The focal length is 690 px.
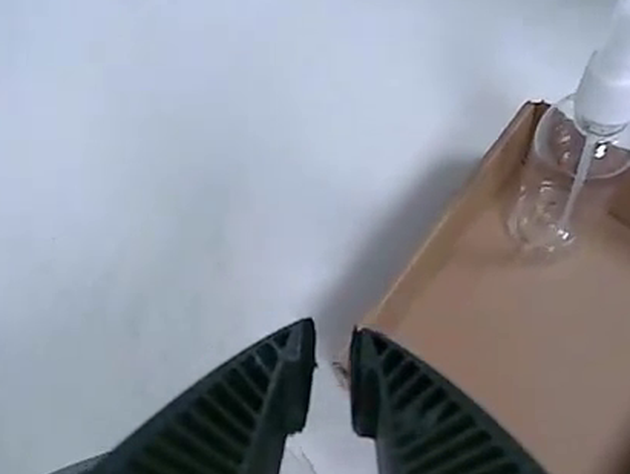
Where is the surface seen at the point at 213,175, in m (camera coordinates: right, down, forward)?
(-0.056, -0.034, 0.389)

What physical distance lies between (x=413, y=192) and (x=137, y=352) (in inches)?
6.49

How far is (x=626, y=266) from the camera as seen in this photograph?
1.113ft

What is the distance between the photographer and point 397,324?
340mm

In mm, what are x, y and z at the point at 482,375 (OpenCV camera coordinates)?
(80, 66, 325)

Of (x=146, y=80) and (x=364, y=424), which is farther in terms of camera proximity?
(x=146, y=80)

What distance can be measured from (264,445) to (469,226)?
26.6 centimetres

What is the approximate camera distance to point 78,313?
36.2 cm

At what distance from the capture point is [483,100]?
1.297 feet

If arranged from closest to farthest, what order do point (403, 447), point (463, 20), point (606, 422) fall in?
point (403, 447) → point (606, 422) → point (463, 20)

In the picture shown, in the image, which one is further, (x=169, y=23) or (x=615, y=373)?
(x=169, y=23)

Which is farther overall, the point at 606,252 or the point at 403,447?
the point at 606,252

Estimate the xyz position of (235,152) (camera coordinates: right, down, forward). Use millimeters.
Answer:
(-44, -47, 394)

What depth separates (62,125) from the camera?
414 millimetres

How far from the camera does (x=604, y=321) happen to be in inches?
12.96

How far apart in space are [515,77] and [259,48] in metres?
0.153

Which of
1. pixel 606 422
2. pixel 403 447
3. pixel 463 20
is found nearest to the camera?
pixel 403 447

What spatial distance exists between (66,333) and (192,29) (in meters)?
0.197

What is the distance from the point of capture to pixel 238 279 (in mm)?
360

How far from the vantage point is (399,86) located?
15.91 inches

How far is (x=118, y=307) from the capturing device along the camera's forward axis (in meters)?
0.361

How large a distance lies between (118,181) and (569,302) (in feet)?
0.819

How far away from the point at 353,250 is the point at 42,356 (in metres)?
0.165
